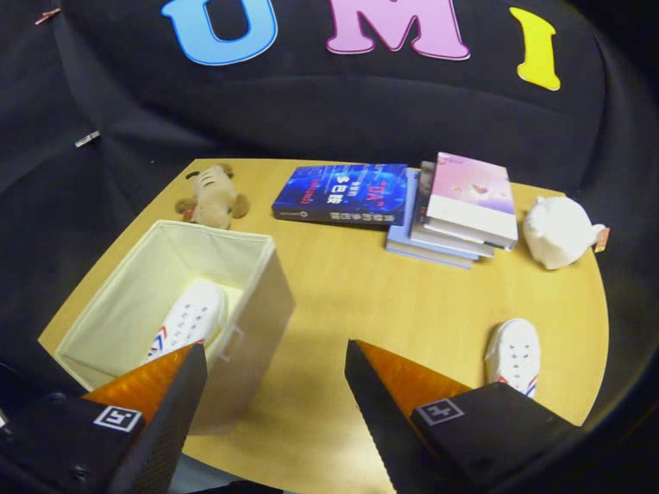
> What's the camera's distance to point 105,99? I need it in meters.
0.660 m.
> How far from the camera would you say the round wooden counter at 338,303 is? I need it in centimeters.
44.9 cm.
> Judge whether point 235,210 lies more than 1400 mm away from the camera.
No.
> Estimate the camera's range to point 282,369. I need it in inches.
14.4 in.
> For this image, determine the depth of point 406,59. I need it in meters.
0.535 m.
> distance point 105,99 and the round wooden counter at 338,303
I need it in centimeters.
111.9 cm.
